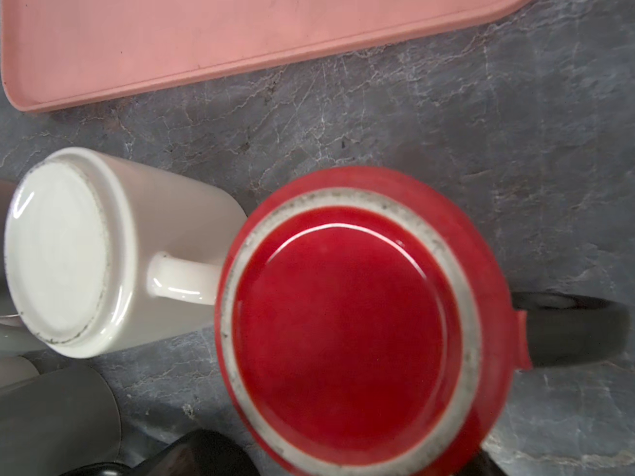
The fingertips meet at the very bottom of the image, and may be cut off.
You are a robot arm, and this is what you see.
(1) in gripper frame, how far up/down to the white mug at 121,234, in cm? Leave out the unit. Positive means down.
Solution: -4.3
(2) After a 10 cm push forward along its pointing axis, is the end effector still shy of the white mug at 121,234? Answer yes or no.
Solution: No.
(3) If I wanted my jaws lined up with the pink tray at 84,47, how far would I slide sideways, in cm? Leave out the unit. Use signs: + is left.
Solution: 16.9
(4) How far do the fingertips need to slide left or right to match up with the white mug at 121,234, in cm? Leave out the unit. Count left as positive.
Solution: 7.8
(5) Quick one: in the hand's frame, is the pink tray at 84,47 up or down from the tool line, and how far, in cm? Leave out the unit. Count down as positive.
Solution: -11.9
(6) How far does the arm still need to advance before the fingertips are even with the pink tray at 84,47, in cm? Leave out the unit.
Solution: 22.2
